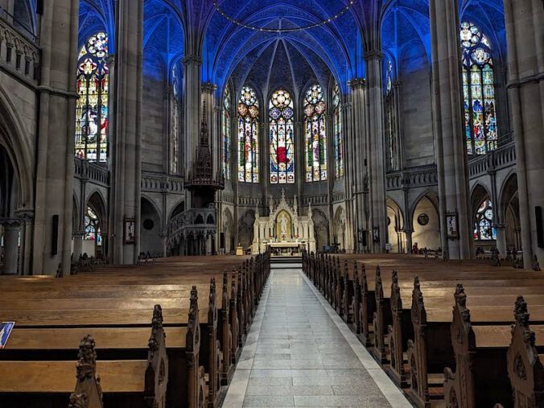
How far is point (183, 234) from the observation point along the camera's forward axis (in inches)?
923

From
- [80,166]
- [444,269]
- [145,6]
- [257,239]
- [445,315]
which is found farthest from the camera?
[257,239]

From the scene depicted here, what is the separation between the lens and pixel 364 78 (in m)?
29.6

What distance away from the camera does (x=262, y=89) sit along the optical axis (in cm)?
3875

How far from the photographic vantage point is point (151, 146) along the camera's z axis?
97.8 ft

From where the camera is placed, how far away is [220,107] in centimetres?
3381

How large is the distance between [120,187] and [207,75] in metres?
17.1

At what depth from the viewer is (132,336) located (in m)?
3.10

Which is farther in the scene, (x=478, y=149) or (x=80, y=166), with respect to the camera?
(x=478, y=149)

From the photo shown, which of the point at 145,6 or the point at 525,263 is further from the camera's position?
the point at 145,6

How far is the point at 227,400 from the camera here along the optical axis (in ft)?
14.2

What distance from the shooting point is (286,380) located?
492 cm

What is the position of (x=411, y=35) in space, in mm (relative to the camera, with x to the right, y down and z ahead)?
(9919, -12005, 29812)

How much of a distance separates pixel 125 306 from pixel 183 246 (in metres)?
20.6

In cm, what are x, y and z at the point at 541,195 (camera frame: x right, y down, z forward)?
(664, -20, 1032)

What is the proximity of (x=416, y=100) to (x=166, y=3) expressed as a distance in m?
18.1

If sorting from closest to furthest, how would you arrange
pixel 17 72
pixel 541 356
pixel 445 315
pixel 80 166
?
1. pixel 541 356
2. pixel 445 315
3. pixel 17 72
4. pixel 80 166

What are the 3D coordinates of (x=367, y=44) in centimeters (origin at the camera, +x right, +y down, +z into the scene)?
(604, -1010, 2659)

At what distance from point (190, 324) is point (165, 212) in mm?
26139

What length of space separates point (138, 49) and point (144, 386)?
16.3 m

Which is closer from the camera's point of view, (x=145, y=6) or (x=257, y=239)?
(x=145, y=6)

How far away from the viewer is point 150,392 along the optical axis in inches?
88.0

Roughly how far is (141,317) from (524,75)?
440 inches
